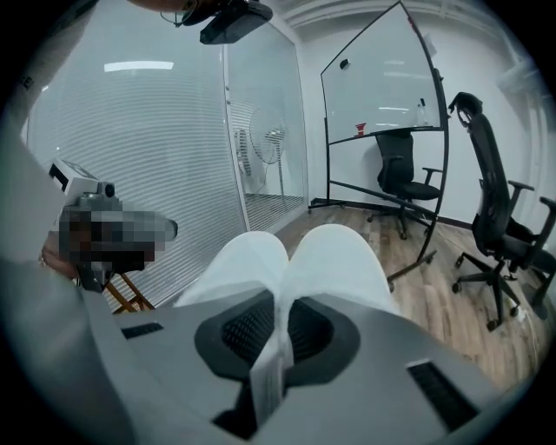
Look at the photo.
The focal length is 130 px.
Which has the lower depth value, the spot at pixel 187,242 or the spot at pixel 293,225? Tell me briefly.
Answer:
The spot at pixel 187,242.
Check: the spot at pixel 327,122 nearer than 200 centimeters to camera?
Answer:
Yep
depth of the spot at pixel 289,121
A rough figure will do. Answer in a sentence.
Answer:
The depth is 121 centimeters.
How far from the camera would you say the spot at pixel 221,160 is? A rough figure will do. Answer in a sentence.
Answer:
The depth is 73 centimeters.
